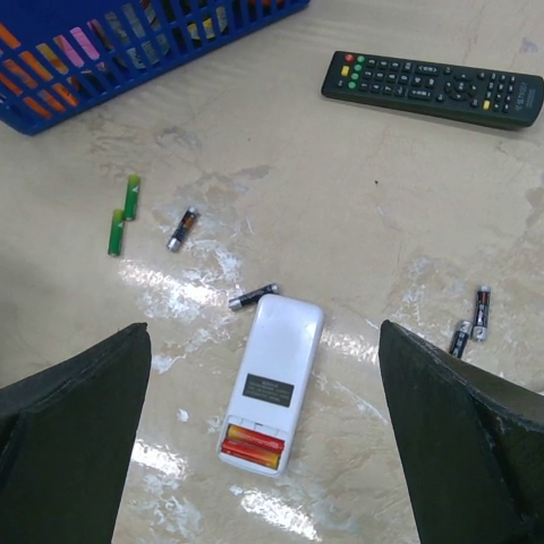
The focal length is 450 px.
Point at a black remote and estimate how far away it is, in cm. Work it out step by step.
Pixel: (496, 99)
Endpoints: (327, 77), (541, 105)
Apparent span = sqrt((541 - 327)^2 + (105 - 77)^2) = 216 px
Actual span ≈ 18.3 cm
Distance from the camera = focal length * actual span / apparent span = 450 * 18.3 / 216 = 38.1 cm
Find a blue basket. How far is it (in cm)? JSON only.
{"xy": [37, 61], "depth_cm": 37.9}
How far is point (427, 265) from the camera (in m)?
0.365
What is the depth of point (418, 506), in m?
0.109
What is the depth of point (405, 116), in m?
0.406
